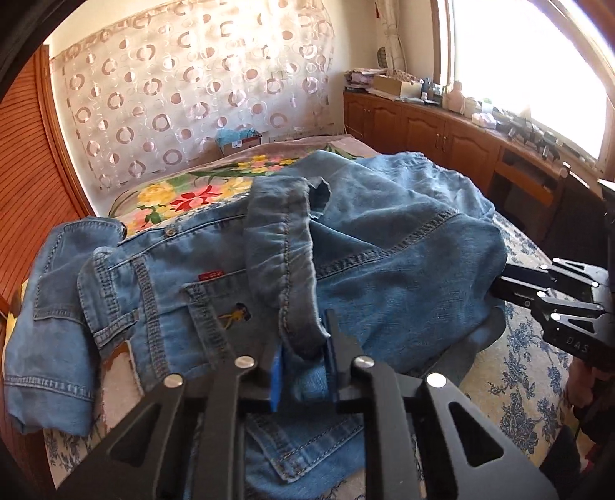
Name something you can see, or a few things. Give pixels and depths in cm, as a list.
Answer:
- jeans (345,269): 17.1 cm

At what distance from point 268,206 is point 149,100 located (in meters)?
1.893

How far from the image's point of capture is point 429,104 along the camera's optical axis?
1258 mm

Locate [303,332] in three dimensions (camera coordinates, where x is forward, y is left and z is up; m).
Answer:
(0.102, 0.001, -0.035)

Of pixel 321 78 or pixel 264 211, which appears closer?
pixel 264 211

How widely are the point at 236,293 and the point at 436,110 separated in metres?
1.621

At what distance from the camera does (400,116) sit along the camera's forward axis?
1364 millimetres

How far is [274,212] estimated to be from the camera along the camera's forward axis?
0.177 m

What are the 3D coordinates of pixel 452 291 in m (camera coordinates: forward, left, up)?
(0.137, -0.100, -0.024)

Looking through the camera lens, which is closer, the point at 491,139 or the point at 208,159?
the point at 491,139

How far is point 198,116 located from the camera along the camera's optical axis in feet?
4.832

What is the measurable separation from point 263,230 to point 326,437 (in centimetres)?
14.3

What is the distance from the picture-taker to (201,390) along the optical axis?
6.5cm

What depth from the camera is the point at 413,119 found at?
127.5cm

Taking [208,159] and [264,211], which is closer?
[264,211]

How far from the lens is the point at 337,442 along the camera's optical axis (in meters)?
0.104

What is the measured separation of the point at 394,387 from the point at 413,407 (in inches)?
0.52

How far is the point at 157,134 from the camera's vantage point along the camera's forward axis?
139.7 cm
